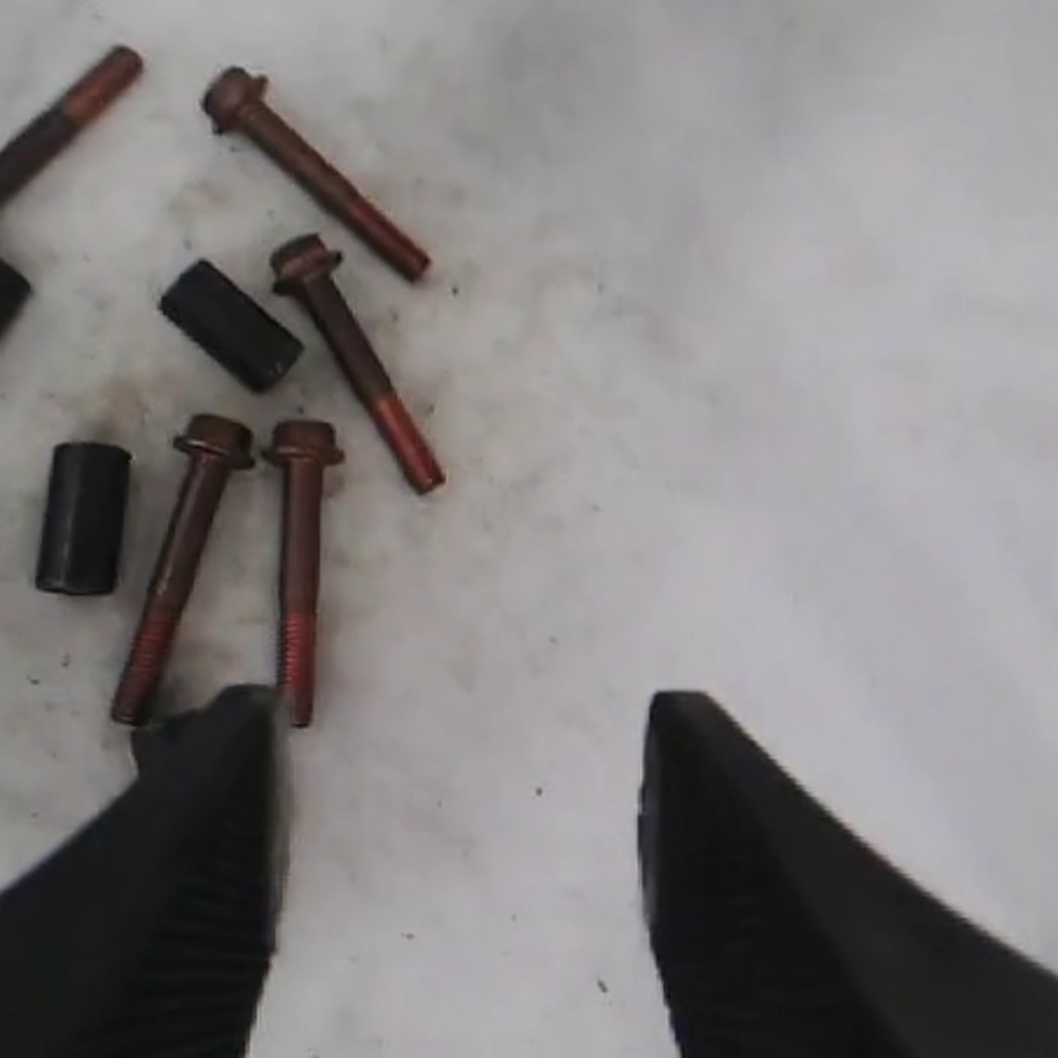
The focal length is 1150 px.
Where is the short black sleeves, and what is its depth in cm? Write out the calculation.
Location: (85, 519)
Edge pixels: (74, 594), (94, 443)
Size in the image = sqrt((94 - 74)**2 + (594 - 443)**2) = 152 px
True size ~ 3.5 cm
Distance from the camera = focal length * true size / size in the image = 1150 * 3.5 / 152 = 26.5 cm
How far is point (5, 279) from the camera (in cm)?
27.5
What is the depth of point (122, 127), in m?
0.31
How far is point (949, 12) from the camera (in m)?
0.40
